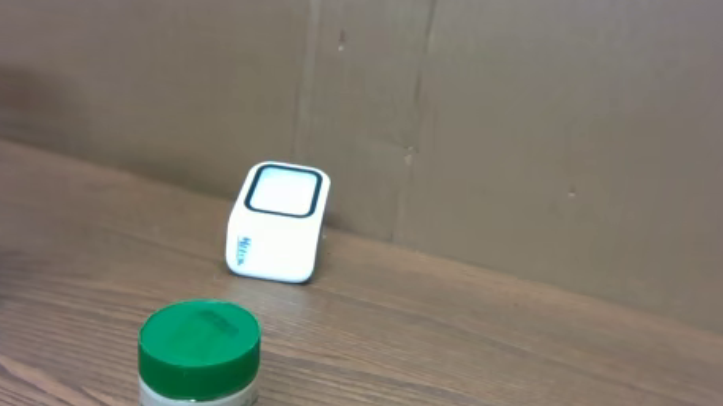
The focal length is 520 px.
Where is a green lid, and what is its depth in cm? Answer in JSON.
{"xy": [198, 349], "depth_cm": 26.7}
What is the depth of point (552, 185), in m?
0.582
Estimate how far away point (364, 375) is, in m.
0.410
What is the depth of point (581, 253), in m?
0.600
